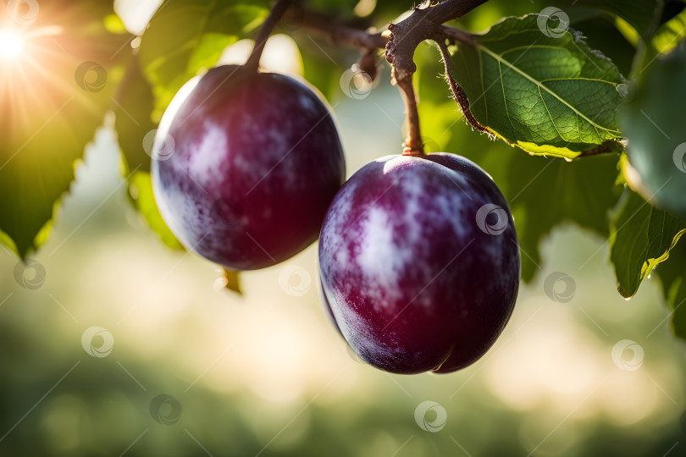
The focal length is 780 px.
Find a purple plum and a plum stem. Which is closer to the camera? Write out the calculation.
Purple plum: pixel (419, 262), depth ≈ 17.4 cm
Plum stem: pixel (412, 117), depth ≈ 20.7 cm
Depths: 17.4 < 20.7
Closer: purple plum
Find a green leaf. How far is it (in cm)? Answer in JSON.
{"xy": [540, 87], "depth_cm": 18.9}
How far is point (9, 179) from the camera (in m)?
0.25
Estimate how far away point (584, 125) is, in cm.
18.0
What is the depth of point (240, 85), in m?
0.21
